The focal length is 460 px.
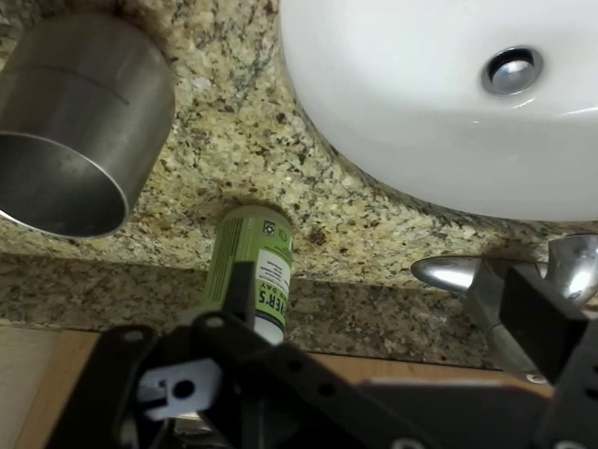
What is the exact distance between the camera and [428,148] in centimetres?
35.1

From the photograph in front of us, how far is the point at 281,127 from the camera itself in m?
0.32

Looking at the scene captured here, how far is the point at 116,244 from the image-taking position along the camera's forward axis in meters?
0.47

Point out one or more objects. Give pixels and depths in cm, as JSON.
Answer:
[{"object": "faucet", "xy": [483, 295], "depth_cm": 40.7}]

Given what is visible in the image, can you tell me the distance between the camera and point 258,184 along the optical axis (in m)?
0.38

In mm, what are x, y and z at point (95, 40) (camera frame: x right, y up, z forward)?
(-104, 95, 235)

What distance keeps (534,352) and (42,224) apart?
245 millimetres

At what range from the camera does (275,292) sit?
35.2cm

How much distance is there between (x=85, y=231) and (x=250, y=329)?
182 mm

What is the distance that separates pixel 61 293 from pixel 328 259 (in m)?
0.28

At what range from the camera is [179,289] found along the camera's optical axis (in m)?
0.49

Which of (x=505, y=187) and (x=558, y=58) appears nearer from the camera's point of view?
(x=558, y=58)

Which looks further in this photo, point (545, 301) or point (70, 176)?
point (70, 176)

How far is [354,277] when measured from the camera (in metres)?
0.47

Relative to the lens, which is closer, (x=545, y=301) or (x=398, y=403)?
(x=398, y=403)

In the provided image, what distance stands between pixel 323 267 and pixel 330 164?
147 mm

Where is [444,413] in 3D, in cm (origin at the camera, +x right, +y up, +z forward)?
(2.8, -3.6, 8.8)

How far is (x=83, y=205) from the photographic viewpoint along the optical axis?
256mm
